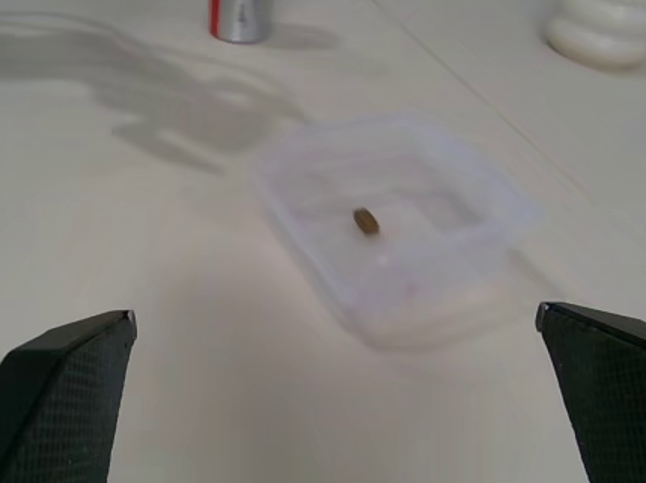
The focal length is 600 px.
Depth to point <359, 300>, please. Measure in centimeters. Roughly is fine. 29
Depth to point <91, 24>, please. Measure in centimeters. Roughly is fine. 47
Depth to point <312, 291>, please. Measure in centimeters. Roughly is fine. 29
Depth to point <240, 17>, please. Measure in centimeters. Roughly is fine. 48
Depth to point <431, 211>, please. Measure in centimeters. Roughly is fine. 35
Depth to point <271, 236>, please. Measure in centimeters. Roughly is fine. 31
